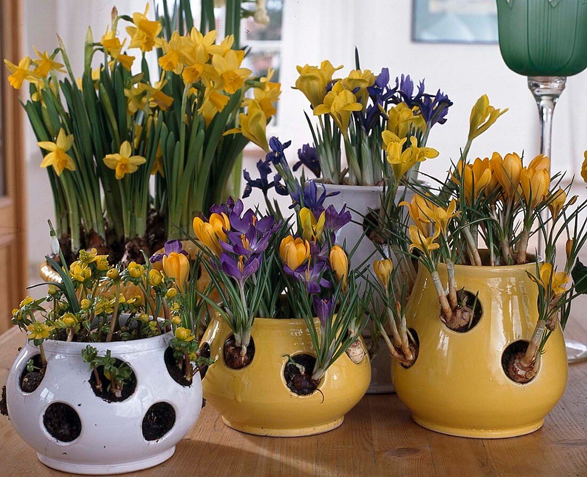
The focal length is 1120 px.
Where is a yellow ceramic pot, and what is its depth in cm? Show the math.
Pixel: (476, 358)
Edge pixels: (474, 436), (485, 267)
Size in pixels = √((485 - 474)² + (436 - 267)²) = 169 px
True size ≈ 15.3 cm
Depth = focal length · true size / size in pixels = 1120 · 15.3 / 169 = 101.4 cm
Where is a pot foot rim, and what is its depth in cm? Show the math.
Pixel: (480, 431)
Edge pixels: (414, 421), (539, 428)
Size in pixels = √((539 - 414)² + (428 - 421)²) = 125 px
True size ≈ 11.6 cm
Depth = focal length · true size / size in pixels = 1120 · 11.6 / 125 = 103.9 cm
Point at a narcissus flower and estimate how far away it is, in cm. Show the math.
Pixel: (58, 153)
Edge pixels: (57, 174), (62, 127)
Size in pixels = √((62 - 57)² + (174 - 127)²) = 47 px
True size ≈ 5.6 cm
Depth = focal length · true size / size in pixels = 1120 · 5.6 / 47 = 133.4 cm
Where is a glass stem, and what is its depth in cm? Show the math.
Pixel: (545, 113)
Edge pixels: (541, 256), (547, 76)
Size in pixels = √((547 - 541)² + (256 - 76)²) = 180 px
True size ≈ 20.3 cm
Depth = focal length · true size / size in pixels = 1120 · 20.3 / 180 = 126.3 cm
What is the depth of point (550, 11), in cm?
120.3
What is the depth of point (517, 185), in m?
1.003
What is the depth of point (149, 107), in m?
1.370
